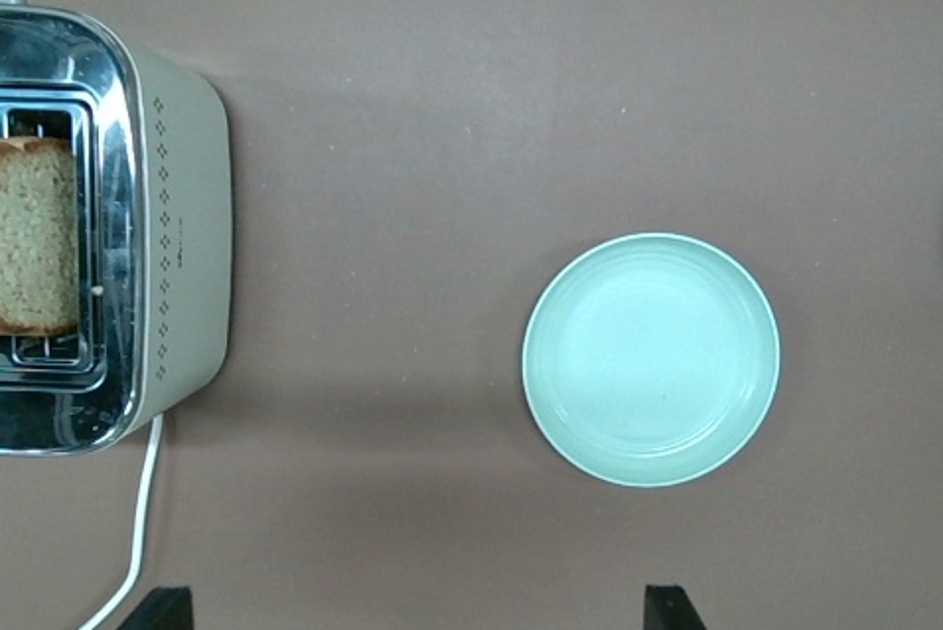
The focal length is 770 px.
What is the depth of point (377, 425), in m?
0.618
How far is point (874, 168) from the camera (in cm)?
59.4
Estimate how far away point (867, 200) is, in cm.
59.7
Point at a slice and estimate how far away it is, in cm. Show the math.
Pixel: (4, 206)
Edge pixels: (3, 141), (7, 334)
Size in pixels = sqrt((7 - 3)^2 + (334 - 141)^2) = 193 px
Physical size: about 10.0 cm
Distance from the camera = focal length * physical size / size in pixels = 770 * 10.0 / 193 = 39.9 cm
